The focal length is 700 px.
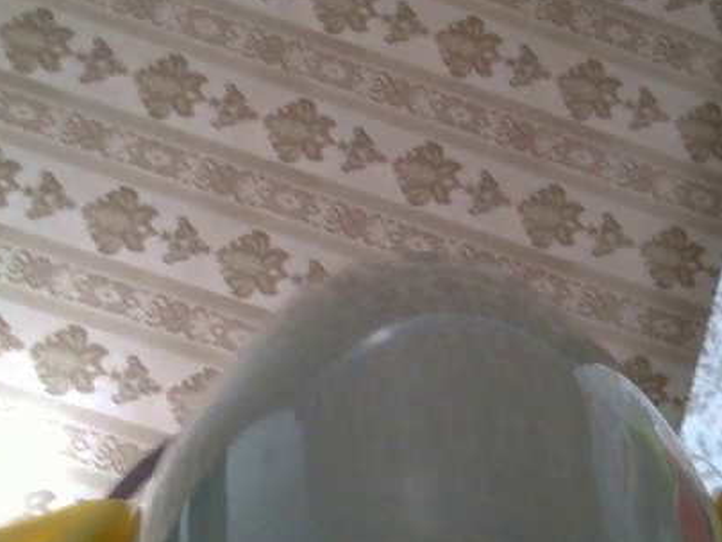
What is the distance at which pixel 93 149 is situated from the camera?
27.45 inches

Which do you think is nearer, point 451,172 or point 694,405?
point 694,405

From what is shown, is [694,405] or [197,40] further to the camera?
[197,40]

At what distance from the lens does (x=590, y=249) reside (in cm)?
70.4

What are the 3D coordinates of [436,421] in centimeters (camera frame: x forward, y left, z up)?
(8.1, -0.9, -1.7)

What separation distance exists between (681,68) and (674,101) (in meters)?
0.037

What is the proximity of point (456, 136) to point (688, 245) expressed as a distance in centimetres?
26.9

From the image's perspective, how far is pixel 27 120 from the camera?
697mm

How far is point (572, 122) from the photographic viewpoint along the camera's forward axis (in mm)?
712

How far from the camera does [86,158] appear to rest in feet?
2.285

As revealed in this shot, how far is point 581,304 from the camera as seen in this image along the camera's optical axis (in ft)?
2.296

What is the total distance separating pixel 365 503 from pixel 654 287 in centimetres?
69.9

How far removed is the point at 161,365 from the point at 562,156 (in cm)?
45.1

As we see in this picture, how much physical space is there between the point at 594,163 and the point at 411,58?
218 mm

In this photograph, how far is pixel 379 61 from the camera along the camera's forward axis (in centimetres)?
71.1

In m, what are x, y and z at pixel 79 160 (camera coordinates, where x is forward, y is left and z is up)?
(0.696, 0.272, 0.108)

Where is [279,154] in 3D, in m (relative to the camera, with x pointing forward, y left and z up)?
(0.702, 0.080, 0.116)

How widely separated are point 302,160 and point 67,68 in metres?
0.246

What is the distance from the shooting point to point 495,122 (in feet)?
2.328

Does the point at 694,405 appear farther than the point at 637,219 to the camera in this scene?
No

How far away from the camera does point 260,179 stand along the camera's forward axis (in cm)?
70.0
